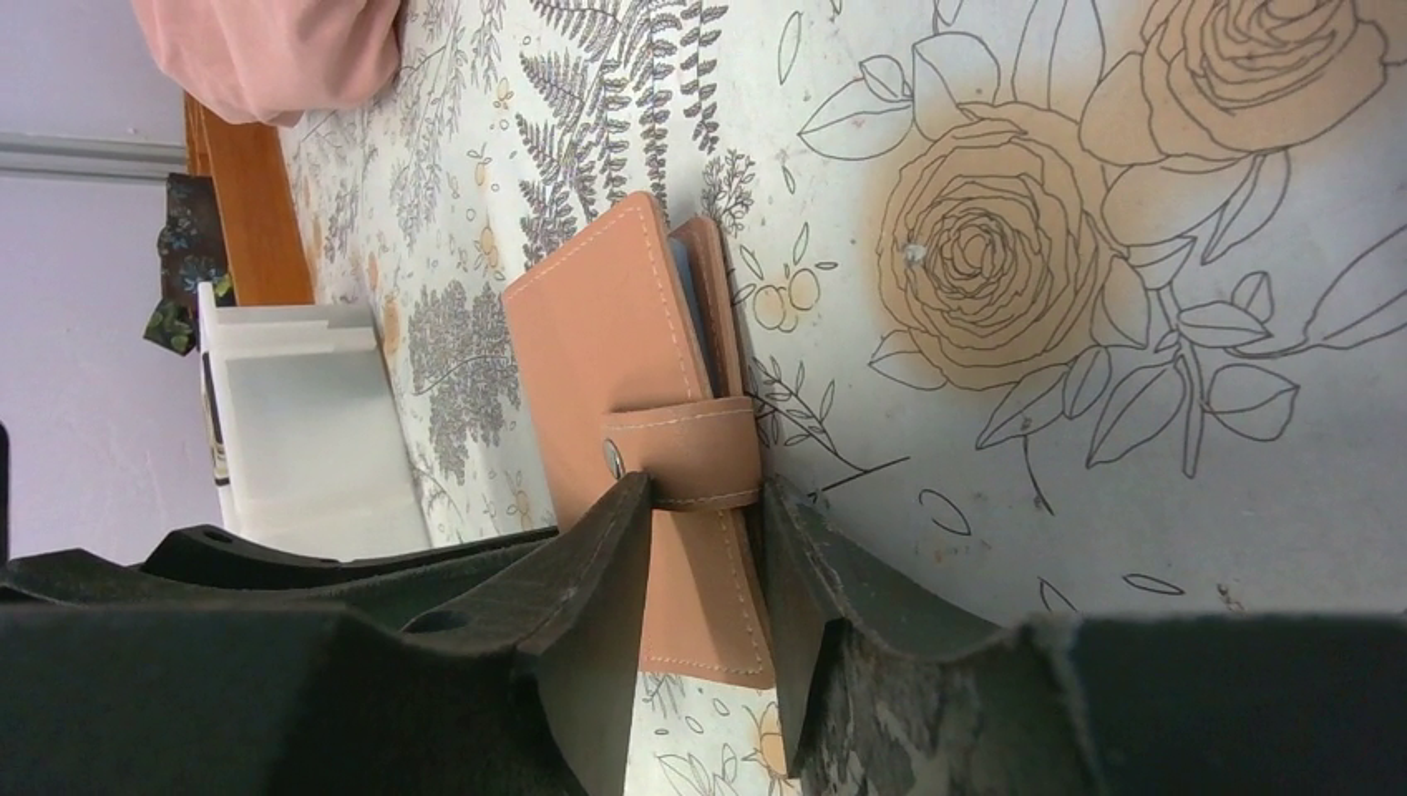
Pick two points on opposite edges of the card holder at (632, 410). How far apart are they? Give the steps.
True size ≈ 10.6 cm
Opposite edges: (602, 216), (686, 673)
Apparent size = sqrt((686 - 602)^2 + (673 - 216)^2) = 465 px
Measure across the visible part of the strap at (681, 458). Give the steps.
True size ≈ 2.2 cm
Opposite edges: (674, 406), (688, 511)
Apparent size = sqrt((688 - 674)^2 + (511 - 406)^2) = 106 px
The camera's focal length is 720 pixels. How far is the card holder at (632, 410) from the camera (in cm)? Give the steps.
Depth = focal length * true size / apparent size = 720 * 10.6 / 465 = 16.4 cm
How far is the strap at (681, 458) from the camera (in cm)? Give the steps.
Depth = focal length * true size / apparent size = 720 * 2.2 / 106 = 14.9 cm
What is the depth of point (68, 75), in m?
0.677
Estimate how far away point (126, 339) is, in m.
0.683
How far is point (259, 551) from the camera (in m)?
0.201
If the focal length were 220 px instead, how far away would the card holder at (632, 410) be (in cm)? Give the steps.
Depth = focal length * true size / apparent size = 220 * 10.6 / 465 = 5.0 cm
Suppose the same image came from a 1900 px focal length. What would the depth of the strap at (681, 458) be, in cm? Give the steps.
Depth = focal length * true size / apparent size = 1900 * 2.2 / 106 = 39.4 cm
